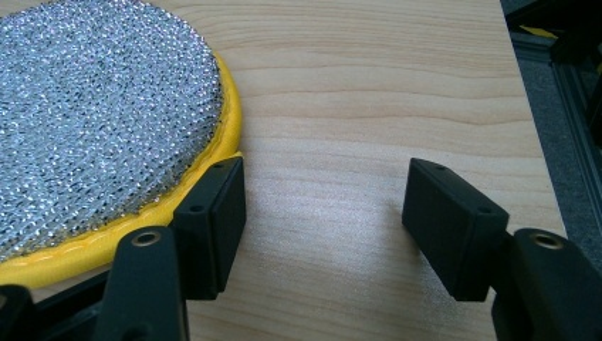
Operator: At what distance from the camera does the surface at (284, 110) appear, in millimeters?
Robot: 137
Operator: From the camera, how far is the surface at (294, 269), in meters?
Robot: 0.108
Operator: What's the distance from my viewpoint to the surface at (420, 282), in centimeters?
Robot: 10.7
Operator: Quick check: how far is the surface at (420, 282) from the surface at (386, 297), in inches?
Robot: 0.5
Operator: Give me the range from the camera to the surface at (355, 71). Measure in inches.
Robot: 5.8
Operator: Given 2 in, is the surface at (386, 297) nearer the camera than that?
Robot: no
